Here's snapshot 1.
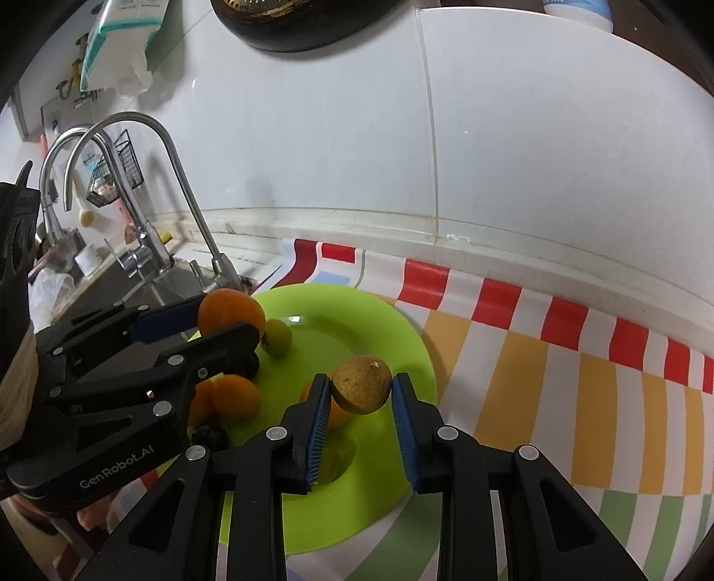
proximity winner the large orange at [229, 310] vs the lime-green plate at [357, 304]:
the large orange
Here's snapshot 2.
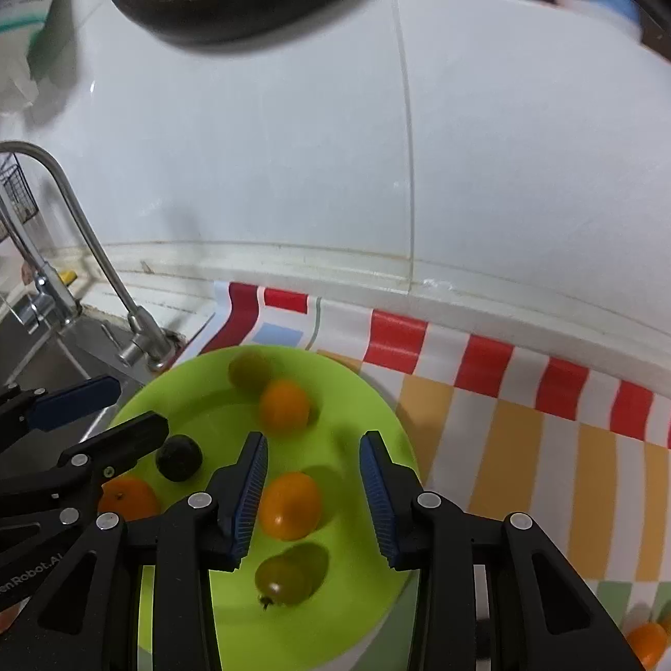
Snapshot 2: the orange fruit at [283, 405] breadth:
33 mm
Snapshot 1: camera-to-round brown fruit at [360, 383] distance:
112 mm
